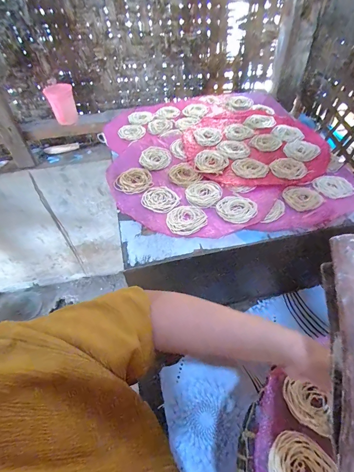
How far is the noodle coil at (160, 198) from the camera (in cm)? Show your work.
Edges: (140, 200), (180, 200)
Actual size ≈ 8.2 cm
Apparent size = 180 - 140 = 40 px
Focal length ≈ 270 px
Distance = focal length · actual size / apparent size = 270 · 8.2 / 40 = 55.4 cm
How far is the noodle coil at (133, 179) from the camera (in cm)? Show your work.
Edges: (113, 183), (152, 183)
Actual size ≈ 8.7 cm
Apparent size = 152 - 113 = 39 px
Distance = focal length · actual size / apparent size = 270 · 8.7 / 39 = 60.2 cm
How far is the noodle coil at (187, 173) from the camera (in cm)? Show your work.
Edges: (171, 181), (194, 168)
Actual size ≈ 6.2 cm
Apparent size = √((194 - 171)² + (181 - 168)²) = 26 px
Distance = focal length · actual size / apparent size = 270 · 6.2 / 26 = 64.4 cm
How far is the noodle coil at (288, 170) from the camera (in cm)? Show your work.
Edges: (269, 168), (306, 168)
Actual size ≈ 8.3 cm
Apparent size = 306 - 269 = 37 px
Distance = focal length · actual size / apparent size = 270 · 8.3 / 37 = 60.6 cm
